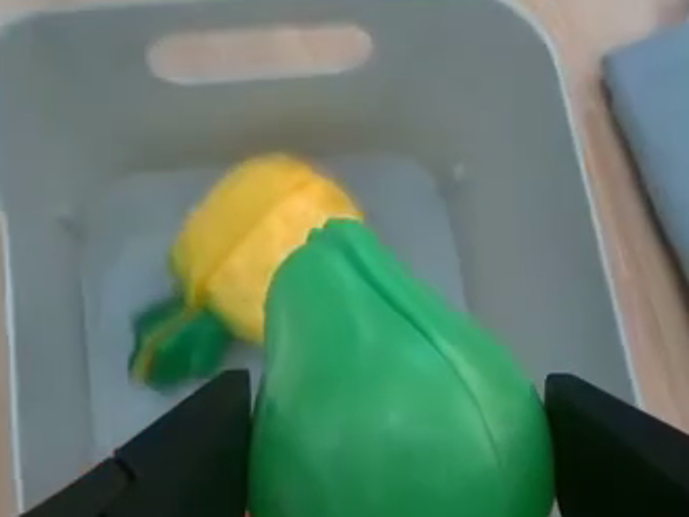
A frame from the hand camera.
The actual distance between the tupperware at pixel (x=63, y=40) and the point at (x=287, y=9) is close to 0.051 m.
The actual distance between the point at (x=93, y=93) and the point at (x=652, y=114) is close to 0.185 m.
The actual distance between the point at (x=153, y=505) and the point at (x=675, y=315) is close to 0.216 m.
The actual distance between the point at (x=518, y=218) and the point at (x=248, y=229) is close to 0.075 m.
